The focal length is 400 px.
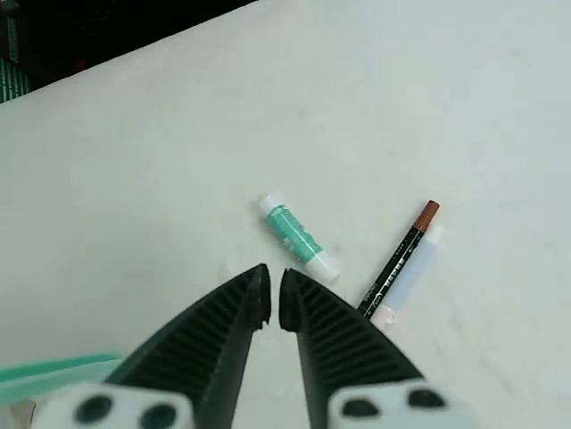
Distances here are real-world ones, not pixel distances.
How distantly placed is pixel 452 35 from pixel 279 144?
0.531 ft

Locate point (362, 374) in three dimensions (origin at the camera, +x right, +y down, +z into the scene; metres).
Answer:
(0.017, 0.035, 0.087)

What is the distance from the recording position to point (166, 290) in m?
0.33

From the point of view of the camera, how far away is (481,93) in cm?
31.7

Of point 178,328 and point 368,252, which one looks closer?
point 178,328

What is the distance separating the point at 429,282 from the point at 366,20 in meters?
0.22

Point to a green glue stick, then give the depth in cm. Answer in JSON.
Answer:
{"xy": [299, 239], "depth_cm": 31.3}

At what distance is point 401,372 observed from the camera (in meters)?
0.09

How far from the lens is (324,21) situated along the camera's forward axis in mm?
343

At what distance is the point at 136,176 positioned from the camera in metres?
0.35

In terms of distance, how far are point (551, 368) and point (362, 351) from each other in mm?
256

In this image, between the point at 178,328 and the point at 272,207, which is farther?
the point at 272,207

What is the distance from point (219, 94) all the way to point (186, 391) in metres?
0.30

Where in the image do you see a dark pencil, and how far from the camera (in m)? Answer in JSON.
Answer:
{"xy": [399, 259], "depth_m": 0.304}

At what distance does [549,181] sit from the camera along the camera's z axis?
11.83 inches

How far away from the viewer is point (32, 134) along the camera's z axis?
15.05 inches

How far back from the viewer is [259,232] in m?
0.32

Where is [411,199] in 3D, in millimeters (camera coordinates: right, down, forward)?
(100, -7, 311)
